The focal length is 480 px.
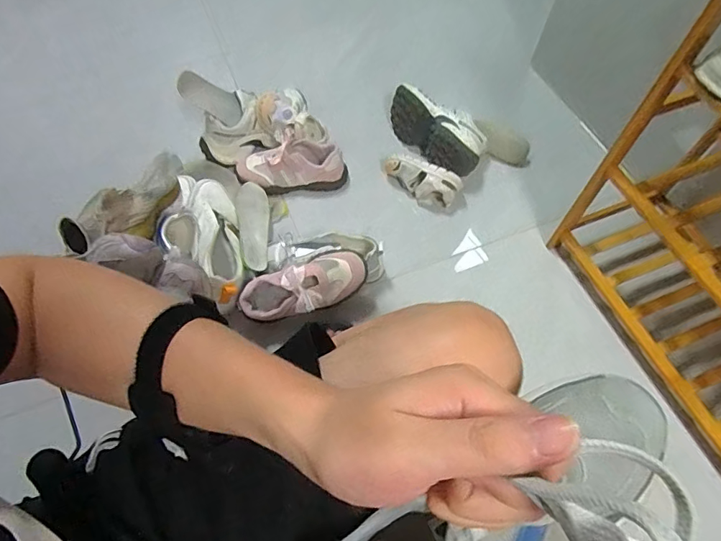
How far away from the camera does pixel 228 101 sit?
103.6 cm

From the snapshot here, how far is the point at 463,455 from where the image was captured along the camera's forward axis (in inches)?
7.31

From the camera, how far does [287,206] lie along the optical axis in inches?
41.08

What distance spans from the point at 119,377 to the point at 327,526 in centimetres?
22.4

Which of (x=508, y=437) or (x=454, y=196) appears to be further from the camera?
(x=454, y=196)

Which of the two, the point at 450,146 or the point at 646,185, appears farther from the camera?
the point at 450,146

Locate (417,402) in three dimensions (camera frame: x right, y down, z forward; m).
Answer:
(0.024, 0.056, 0.207)

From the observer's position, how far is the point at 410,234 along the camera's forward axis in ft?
3.411

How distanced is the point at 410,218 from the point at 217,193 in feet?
1.363

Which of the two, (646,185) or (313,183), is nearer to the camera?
(646,185)

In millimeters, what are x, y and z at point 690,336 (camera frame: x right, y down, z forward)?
(578, 115, 879)

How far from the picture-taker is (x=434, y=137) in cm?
107.4

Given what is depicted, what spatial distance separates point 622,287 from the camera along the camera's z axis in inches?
37.94

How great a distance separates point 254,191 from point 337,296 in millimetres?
309

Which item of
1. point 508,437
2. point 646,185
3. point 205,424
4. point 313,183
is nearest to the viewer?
point 508,437

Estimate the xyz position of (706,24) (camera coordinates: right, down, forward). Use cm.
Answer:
(40.1, -28.6, 58.2)

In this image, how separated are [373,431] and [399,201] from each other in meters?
0.902

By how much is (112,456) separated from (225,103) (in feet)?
2.662

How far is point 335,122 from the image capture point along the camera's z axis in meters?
1.621

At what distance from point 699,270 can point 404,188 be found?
1.821 ft

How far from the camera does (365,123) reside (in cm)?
168.6

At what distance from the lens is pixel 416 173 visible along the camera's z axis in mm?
1035

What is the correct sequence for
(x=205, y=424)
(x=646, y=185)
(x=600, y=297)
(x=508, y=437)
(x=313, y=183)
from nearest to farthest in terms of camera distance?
(x=508, y=437) < (x=205, y=424) < (x=646, y=185) < (x=600, y=297) < (x=313, y=183)
